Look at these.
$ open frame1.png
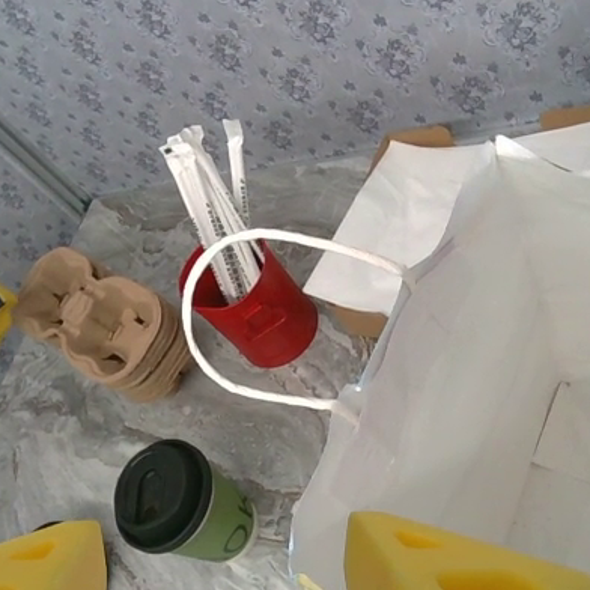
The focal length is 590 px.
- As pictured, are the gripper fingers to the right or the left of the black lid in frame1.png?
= right
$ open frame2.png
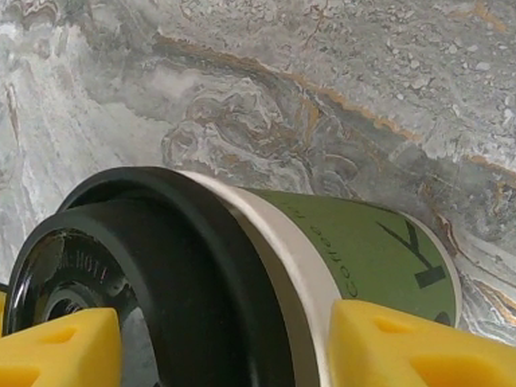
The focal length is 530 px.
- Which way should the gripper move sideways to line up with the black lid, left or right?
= left
